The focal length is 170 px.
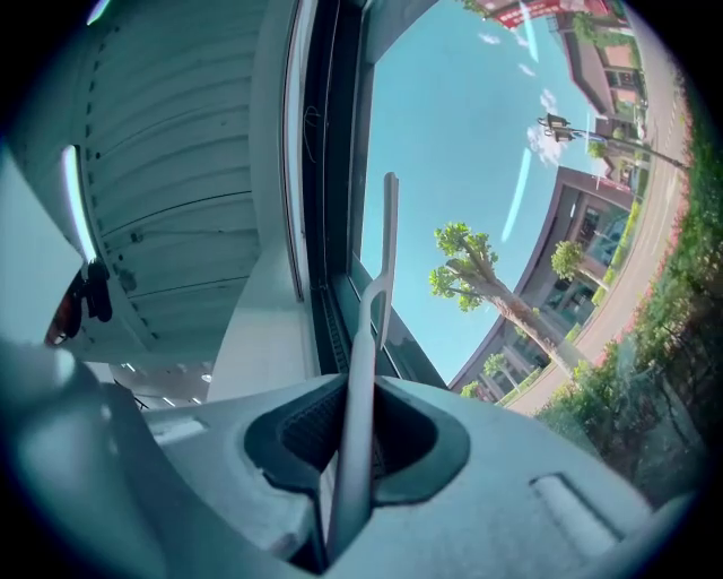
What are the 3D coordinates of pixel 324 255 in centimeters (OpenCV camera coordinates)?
(-8.9, -8.6, 38.6)

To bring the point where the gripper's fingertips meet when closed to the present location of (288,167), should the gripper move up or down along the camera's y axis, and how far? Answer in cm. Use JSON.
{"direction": "up", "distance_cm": 28.5}

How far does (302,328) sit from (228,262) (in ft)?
4.22

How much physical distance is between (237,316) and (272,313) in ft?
0.35

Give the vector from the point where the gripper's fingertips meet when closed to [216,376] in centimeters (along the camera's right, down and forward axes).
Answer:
(-29.0, 11.7, 15.5)

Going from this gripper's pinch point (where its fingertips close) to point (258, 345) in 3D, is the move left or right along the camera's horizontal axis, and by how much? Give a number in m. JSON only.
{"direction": "left", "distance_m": 0.229}

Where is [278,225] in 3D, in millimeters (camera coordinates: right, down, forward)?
(-528, -415, 964)

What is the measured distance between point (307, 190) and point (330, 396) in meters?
0.36

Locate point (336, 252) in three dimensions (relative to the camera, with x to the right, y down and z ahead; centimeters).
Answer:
(-6.9, -10.0, 42.4)

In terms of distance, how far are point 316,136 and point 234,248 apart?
1.30 m

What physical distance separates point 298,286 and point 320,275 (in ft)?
0.20

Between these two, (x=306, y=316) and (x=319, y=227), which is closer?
(x=319, y=227)

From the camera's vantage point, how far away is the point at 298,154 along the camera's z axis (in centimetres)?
26.2

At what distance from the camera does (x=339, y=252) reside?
1.410 ft

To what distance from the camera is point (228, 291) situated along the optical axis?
1.30 m

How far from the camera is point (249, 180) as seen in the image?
933 millimetres

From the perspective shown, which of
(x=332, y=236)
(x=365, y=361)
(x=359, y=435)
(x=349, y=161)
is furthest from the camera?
(x=332, y=236)

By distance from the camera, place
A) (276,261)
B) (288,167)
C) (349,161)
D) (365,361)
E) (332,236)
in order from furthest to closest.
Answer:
(276,261) > (332,236) > (349,161) > (288,167) > (365,361)

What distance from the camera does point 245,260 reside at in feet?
4.03

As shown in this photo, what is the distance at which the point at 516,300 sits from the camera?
2265mm

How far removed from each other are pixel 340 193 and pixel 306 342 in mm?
335

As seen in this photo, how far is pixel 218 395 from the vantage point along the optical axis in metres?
0.23

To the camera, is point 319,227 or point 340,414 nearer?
point 340,414

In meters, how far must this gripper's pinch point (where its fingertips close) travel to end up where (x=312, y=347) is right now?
0.27

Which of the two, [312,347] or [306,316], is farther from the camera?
[306,316]

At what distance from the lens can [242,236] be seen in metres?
1.12

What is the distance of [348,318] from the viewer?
33.4 centimetres
